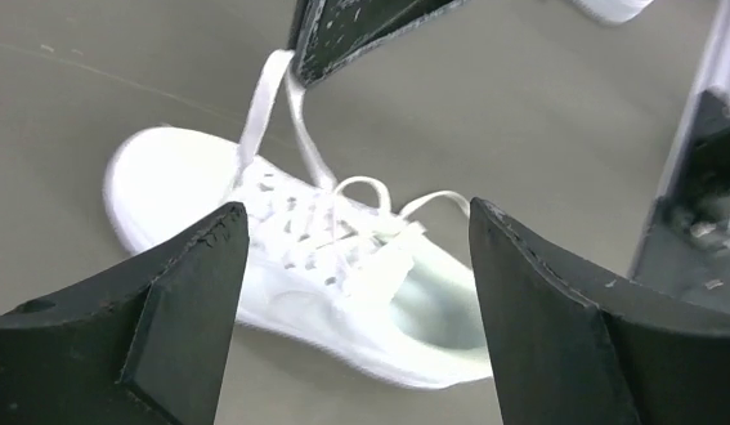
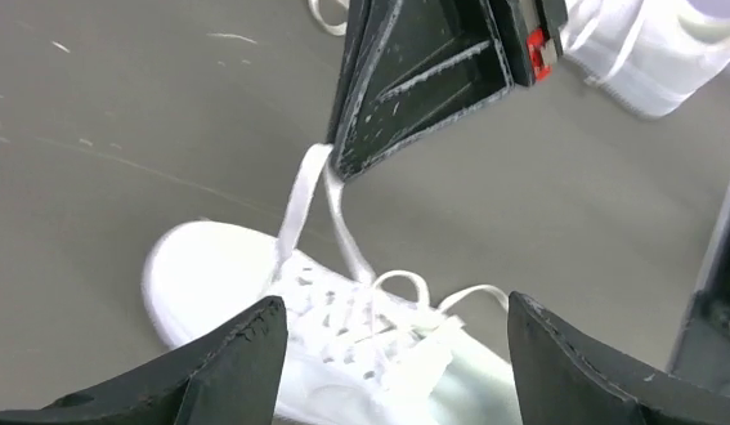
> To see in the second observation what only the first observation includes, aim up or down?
down
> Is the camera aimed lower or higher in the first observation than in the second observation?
lower
